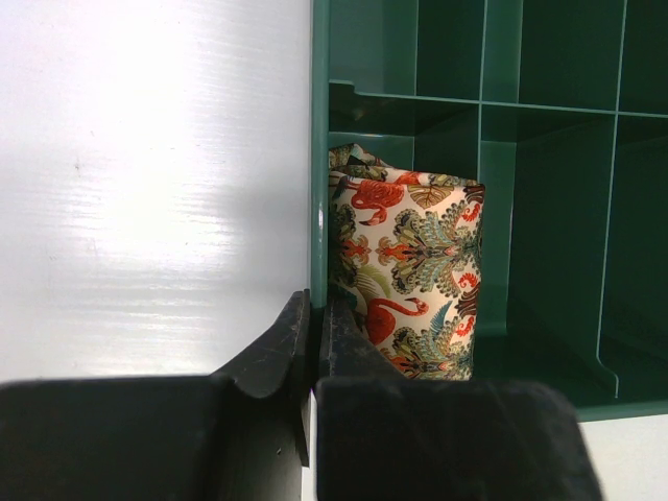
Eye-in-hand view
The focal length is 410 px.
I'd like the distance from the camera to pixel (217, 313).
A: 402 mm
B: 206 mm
B

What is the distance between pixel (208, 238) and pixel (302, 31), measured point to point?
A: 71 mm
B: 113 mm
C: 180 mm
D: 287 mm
B

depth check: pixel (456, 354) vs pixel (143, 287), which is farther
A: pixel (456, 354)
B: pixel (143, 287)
B

